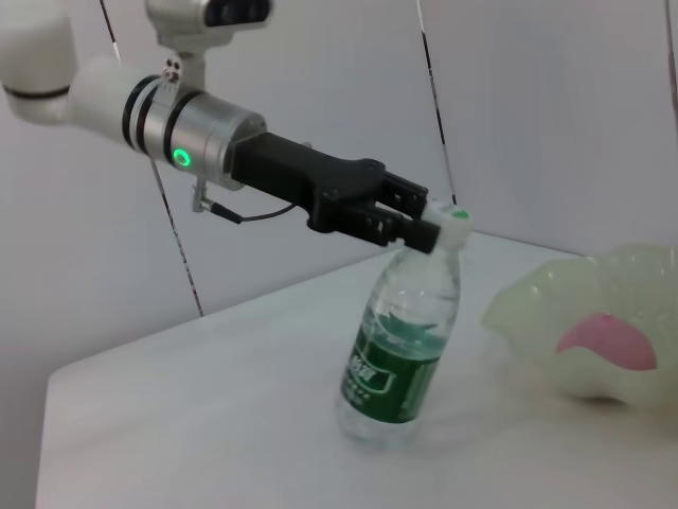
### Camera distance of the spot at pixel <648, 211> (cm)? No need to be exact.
63 centimetres

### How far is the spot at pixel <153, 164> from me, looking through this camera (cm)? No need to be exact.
82 centimetres

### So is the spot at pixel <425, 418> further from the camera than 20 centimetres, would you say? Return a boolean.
true

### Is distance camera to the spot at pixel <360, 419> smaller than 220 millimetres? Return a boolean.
false

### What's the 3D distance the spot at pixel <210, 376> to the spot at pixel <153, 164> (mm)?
306 millimetres

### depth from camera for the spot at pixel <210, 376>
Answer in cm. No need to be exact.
66 centimetres

